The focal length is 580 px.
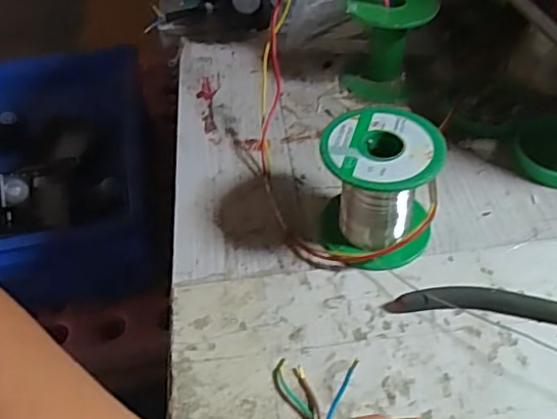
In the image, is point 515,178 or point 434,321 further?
point 515,178

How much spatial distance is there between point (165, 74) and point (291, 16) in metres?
0.500

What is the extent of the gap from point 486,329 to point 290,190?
156mm

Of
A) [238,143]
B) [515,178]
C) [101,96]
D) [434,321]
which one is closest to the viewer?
[434,321]

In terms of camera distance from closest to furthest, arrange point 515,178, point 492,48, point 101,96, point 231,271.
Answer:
point 231,271, point 515,178, point 492,48, point 101,96

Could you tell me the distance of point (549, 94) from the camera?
0.440 m

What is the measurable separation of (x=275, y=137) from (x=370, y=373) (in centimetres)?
19.9

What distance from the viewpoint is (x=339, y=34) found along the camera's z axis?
1.617 ft

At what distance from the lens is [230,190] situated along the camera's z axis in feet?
1.310

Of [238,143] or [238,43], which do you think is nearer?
[238,143]

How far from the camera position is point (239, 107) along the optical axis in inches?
18.18

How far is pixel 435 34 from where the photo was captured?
509 millimetres

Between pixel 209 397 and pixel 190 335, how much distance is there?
38 mm

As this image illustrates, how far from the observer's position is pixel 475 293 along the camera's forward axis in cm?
32.0

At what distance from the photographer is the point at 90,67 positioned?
2.609 ft

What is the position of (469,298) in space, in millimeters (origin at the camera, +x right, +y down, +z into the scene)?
(108, 50, 321)

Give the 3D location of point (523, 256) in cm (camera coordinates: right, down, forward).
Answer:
(15.0, 2.9, 34.5)

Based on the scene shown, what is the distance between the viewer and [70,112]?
2.698 ft

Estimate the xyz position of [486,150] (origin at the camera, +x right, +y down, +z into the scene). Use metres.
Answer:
(0.148, -0.042, 0.403)

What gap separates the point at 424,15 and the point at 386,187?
0.591 feet

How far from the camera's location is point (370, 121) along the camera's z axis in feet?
1.081

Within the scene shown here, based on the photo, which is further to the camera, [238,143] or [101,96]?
[101,96]

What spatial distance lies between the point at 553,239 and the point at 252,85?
26.3 cm
